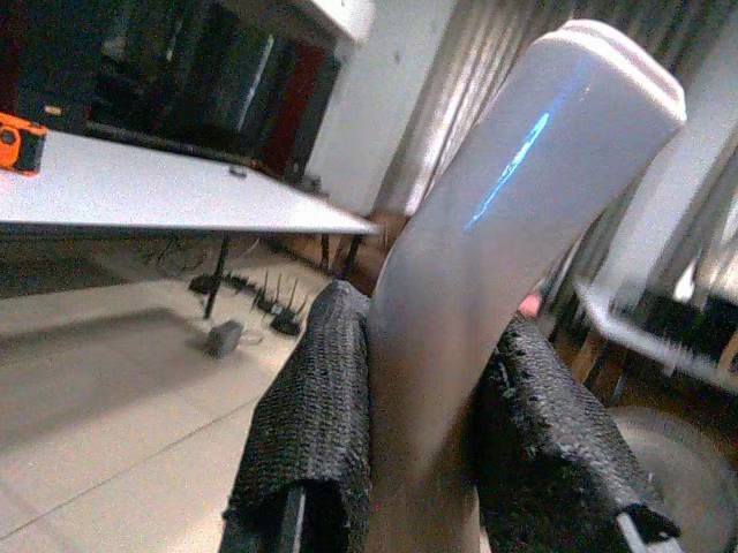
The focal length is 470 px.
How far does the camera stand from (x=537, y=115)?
6.5cm

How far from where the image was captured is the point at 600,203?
0.068 m

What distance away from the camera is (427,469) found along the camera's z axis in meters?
0.072

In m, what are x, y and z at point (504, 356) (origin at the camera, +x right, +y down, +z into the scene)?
(0.020, 0.013, 0.070)

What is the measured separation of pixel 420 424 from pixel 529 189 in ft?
0.124

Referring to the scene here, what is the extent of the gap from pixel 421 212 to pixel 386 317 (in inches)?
0.67

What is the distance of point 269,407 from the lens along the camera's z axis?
0.203ft

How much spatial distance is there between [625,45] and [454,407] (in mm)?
58

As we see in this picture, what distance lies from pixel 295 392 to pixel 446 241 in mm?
29

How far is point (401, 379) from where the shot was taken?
0.229ft

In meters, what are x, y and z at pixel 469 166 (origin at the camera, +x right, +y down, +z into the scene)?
(0.015, -0.015, 0.069)

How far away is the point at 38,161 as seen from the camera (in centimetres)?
77.0

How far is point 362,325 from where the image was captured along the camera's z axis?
0.251 feet

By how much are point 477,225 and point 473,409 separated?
28mm

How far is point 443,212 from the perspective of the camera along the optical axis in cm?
6.9

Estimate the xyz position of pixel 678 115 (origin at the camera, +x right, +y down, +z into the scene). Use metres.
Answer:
(0.044, -0.022, 0.066)

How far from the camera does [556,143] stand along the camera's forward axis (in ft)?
0.212
